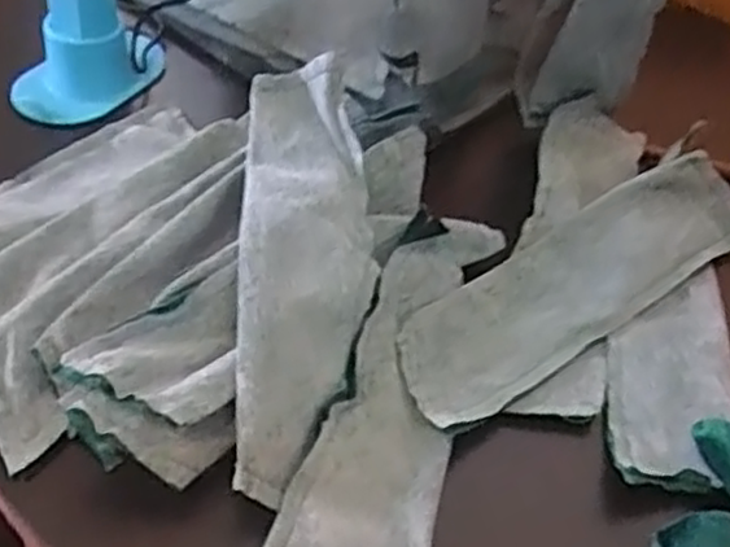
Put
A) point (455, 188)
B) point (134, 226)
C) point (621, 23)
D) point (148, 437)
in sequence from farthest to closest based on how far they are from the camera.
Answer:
point (455, 188), point (621, 23), point (134, 226), point (148, 437)

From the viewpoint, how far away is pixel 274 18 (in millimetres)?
483

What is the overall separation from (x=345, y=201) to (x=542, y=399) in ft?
0.351

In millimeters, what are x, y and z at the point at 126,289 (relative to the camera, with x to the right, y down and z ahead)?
(-90, 6, 351)

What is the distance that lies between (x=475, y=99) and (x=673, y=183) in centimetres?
11.1

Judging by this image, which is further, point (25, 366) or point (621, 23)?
point (621, 23)

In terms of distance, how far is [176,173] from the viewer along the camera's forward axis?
40.5 centimetres

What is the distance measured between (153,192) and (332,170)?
0.081 meters

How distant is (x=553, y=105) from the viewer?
467 millimetres

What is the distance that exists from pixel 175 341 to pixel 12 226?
0.109 metres

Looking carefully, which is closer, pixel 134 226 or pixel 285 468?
pixel 285 468

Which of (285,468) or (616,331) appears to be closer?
(285,468)

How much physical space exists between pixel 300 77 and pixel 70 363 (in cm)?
15.7

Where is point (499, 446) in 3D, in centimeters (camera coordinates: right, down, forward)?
(5.1, 6.5, 35.6)

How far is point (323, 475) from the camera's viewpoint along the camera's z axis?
312 mm

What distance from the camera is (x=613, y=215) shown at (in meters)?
0.416

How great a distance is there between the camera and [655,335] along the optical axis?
0.385 metres

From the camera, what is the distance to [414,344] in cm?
35.9

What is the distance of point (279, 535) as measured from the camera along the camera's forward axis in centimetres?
29.3

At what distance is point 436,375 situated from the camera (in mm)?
353

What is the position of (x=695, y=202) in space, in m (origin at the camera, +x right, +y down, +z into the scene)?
(0.150, -0.032, 0.430)

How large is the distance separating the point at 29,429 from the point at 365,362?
4.76 inches

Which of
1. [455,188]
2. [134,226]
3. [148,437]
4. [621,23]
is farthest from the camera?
[455,188]
